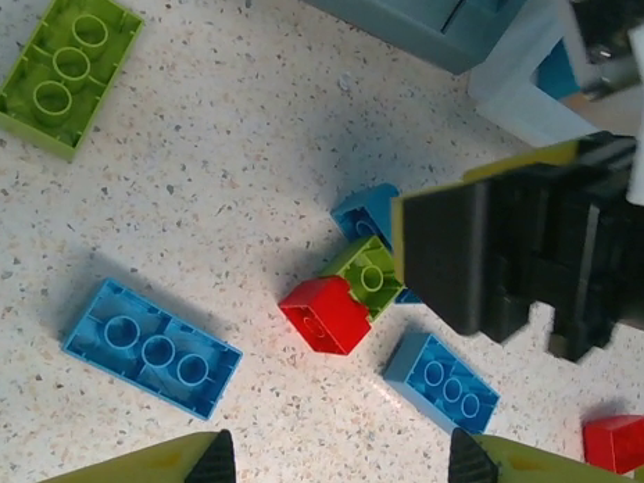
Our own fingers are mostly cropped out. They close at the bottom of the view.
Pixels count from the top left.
fingertip offset to the lime green brick near 50,97: 11.2 centimetres to the left / 3.6 centimetres up / 14.0 centimetres forward.
the blue brick near 124,336 sideways correction: 8.6 centimetres to the left.
fingertips to the blue brick near 124,336 along approach axis: 10.5 centimetres.
